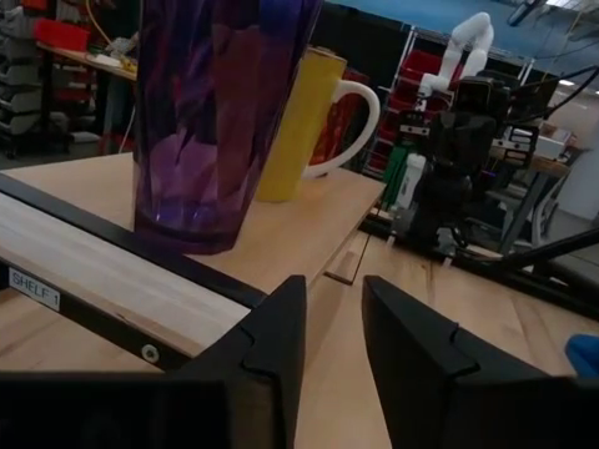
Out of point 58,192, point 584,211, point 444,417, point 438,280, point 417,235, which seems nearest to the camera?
point 444,417

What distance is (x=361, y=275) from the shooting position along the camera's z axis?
1.943ft

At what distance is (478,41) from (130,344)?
2378 mm

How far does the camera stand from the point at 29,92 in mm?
2639

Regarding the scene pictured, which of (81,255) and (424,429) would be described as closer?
(424,429)

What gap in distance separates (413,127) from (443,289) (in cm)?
25.3

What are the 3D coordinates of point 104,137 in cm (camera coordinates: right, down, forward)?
(-138.5, -61.5, 287.3)

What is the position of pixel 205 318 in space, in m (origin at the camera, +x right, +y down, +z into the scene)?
(-0.040, 0.040, 0.170)

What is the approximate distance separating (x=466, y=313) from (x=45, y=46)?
281.7 cm

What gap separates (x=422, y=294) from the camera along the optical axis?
23.34 inches

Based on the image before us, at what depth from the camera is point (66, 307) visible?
0.166m

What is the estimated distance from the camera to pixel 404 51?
373.3 centimetres

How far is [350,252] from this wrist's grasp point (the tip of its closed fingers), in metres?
0.554

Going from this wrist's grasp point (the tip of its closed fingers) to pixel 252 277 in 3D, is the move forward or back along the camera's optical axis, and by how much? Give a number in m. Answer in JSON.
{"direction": "forward", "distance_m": 0.106}

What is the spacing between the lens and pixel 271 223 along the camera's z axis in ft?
0.947

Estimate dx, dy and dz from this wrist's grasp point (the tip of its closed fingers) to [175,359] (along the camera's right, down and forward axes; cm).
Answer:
(-5.8, 3.1, 4.2)

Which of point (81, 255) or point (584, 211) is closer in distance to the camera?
point (81, 255)

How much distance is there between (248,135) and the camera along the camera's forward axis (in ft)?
0.678

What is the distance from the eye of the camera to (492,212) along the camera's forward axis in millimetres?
2530

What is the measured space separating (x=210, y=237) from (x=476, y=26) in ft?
7.518

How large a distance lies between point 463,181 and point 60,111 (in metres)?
3.123

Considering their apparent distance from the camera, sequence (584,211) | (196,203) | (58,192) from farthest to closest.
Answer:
1. (584,211)
2. (58,192)
3. (196,203)

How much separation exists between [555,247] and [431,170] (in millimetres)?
257

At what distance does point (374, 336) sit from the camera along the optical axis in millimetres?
93

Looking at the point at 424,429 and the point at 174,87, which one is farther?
the point at 174,87

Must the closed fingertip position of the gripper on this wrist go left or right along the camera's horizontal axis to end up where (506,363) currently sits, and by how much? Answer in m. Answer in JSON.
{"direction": "right", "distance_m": 0.020}

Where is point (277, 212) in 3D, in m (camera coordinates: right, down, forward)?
(-0.017, -0.009, 0.309)
